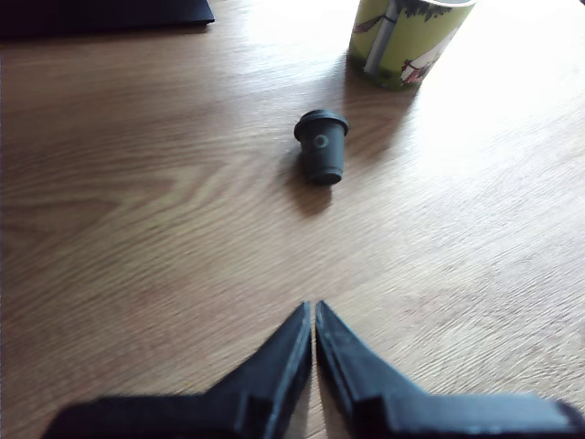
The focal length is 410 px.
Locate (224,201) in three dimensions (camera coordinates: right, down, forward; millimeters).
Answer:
(-42, -11, 260)

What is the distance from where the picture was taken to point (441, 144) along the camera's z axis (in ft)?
1.058

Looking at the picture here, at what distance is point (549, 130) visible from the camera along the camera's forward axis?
356 millimetres

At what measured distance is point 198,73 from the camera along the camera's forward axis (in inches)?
12.22

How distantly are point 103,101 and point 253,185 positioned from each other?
0.381 feet

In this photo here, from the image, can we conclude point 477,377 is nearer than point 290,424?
No

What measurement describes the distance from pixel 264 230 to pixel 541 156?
0.785 ft

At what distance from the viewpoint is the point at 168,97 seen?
293mm

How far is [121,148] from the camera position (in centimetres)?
26.5

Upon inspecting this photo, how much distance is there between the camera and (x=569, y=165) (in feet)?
1.108

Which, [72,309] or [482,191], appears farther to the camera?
[482,191]

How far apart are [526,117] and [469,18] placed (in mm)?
135

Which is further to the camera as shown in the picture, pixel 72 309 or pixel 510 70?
pixel 510 70

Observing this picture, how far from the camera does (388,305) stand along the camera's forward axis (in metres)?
0.245

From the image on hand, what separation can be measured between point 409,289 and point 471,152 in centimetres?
13.6

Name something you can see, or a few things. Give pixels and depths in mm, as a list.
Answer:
- dark coffee capsule (320,145): 266 mm
- table (138,230): 239 mm

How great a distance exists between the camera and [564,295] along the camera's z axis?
271 mm

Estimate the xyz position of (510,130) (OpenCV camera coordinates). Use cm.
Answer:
(18.1, -7.4, 34.6)
